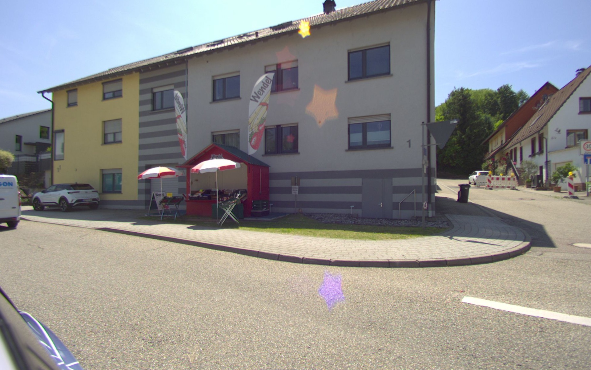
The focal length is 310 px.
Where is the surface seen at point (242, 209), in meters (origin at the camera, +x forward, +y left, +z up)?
(11.77, 1.88, -0.93)

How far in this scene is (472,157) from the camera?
5296cm

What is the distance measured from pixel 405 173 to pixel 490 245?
17.4 ft

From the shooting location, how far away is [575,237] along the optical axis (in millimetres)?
7721

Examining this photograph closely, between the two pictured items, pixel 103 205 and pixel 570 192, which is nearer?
pixel 103 205

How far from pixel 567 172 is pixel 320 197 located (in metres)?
19.5

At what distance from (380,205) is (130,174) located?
554 inches

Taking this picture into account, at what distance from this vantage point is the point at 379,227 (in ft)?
30.0

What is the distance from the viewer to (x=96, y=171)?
18969 millimetres

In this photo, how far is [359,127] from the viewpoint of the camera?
15.2 m

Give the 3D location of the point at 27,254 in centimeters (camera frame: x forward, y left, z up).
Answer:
(706, 605, -157)

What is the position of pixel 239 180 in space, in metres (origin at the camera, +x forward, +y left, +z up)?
(14.10, 2.36, 0.15)

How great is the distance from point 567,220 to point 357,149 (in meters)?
7.49

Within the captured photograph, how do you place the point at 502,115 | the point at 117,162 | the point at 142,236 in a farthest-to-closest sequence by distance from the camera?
the point at 502,115 > the point at 117,162 > the point at 142,236

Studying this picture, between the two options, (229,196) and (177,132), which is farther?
(177,132)

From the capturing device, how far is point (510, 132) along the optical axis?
125ft

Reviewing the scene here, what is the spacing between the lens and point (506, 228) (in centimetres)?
855

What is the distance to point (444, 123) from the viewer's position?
8.06m

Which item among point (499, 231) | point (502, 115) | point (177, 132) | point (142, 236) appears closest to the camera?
point (499, 231)

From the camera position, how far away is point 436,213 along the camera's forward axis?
36.2 ft

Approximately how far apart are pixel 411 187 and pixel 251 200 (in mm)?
6086

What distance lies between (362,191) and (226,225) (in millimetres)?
5414

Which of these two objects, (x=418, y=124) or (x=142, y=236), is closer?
(x=142, y=236)
